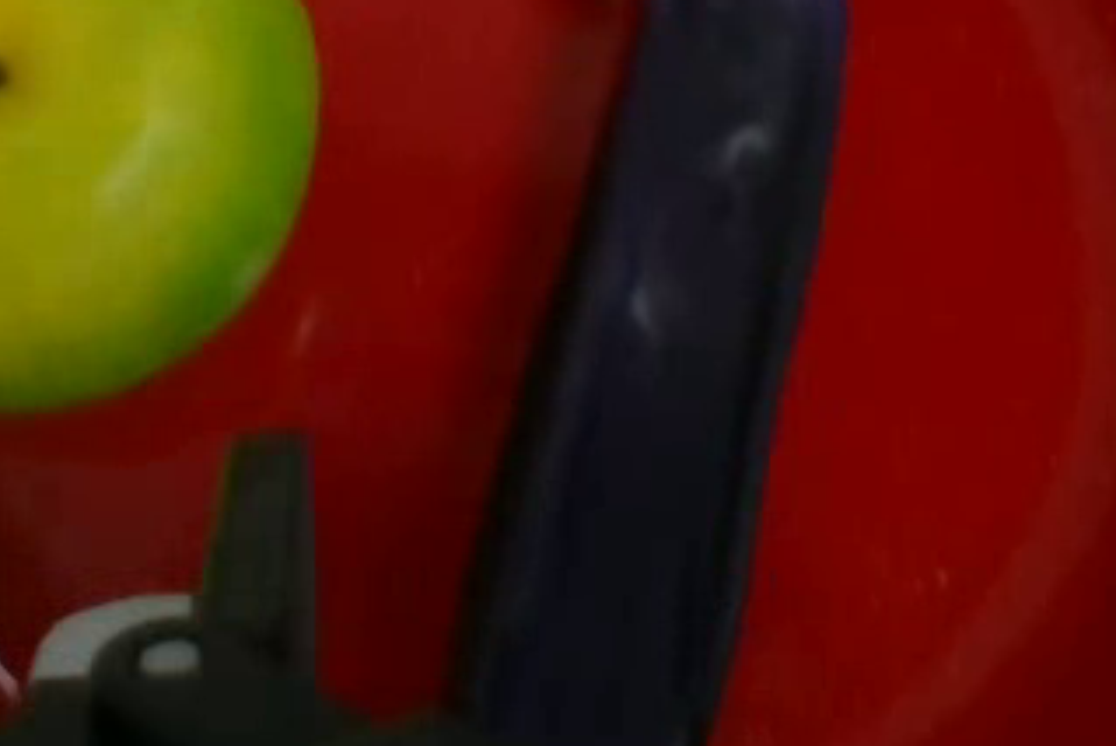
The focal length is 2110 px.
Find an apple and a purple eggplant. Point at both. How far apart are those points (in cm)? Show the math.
Apple: pixel (1, 64), depth ≈ 26.2 cm
Purple eggplant: pixel (617, 555), depth ≈ 27.5 cm
Gap across the image ≈ 10.0 cm
Depth gap = 27.5 - 26.2 = 1.3 cm
Distance = sqrt(gap across the image^2 + depth gap^2) = sqrt(10.0^2 + 1.3^2) = 10.1 cm
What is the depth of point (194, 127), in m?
0.264
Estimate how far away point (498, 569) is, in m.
0.281
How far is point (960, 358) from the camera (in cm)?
31.9
